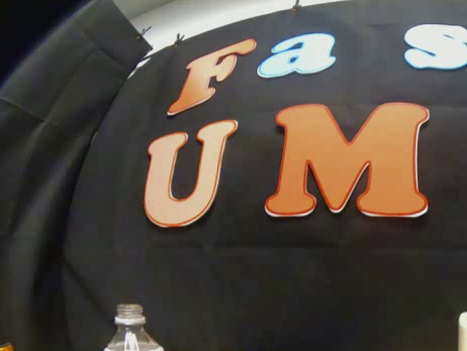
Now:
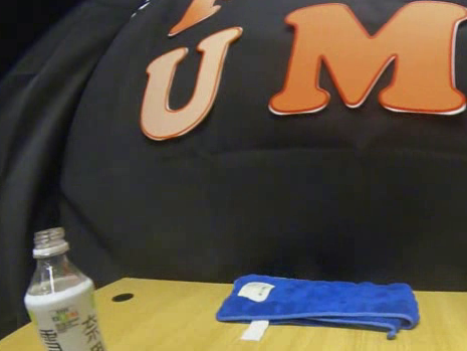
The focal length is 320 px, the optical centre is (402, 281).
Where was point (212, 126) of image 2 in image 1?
[213, 219]
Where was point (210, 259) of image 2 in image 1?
[210, 341]
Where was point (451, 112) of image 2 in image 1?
[416, 214]
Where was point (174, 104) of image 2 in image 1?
[177, 192]
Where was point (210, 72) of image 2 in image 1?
[210, 166]
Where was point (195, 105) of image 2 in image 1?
[197, 197]
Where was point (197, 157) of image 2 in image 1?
[200, 248]
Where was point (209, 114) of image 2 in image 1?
[210, 209]
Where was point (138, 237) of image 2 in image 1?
hidden
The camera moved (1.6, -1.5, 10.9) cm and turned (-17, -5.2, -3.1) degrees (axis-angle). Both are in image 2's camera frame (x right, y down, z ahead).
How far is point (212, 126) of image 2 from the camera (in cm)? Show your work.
Match in image 1: (213, 219)
Lens distortion: too large to triangulate
Depth ~ 51.1 cm
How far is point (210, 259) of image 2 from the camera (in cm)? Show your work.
Match in image 1: (210, 341)
Lens distortion: too large to triangulate
Depth ~ 63.0 cm
